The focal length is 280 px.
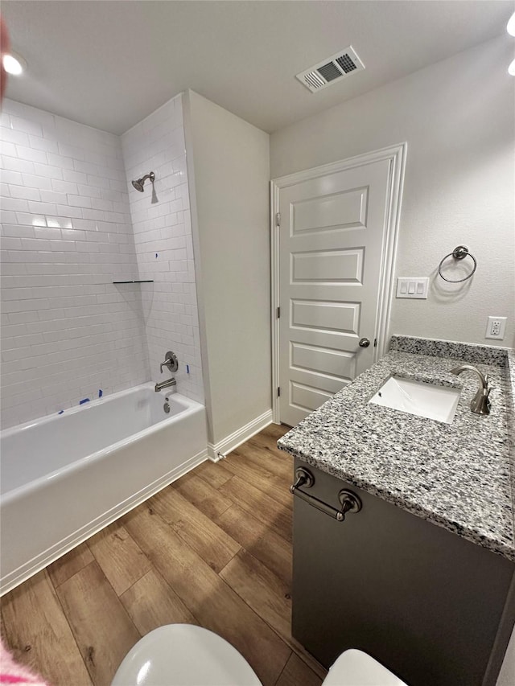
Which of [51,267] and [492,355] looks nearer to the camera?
[492,355]

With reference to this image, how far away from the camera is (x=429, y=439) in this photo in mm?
908

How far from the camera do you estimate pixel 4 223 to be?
1.70m

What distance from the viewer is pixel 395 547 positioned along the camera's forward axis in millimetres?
753

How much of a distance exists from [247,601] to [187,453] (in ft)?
3.21

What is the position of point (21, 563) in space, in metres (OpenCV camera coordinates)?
(-1.13, 1.05, 1.35)

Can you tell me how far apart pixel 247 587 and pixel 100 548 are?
82 centimetres

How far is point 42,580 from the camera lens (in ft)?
4.45

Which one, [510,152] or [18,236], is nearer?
[510,152]

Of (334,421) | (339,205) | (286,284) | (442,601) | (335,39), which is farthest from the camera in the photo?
(286,284)

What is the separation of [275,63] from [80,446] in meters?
2.65

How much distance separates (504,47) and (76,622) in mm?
3169

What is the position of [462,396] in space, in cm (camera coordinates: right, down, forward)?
(88, 23, 121)

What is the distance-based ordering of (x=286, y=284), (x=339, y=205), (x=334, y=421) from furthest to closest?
(x=286, y=284) > (x=339, y=205) > (x=334, y=421)

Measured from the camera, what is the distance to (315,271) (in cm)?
208

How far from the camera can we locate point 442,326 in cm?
164

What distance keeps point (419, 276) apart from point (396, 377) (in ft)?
2.14

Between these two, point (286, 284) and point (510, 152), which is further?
point (286, 284)

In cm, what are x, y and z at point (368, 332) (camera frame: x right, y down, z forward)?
(76, -7, 191)

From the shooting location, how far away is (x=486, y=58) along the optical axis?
133 centimetres

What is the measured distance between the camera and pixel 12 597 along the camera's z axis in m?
1.29

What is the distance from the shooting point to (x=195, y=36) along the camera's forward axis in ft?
4.09

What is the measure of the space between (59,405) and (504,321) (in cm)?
282
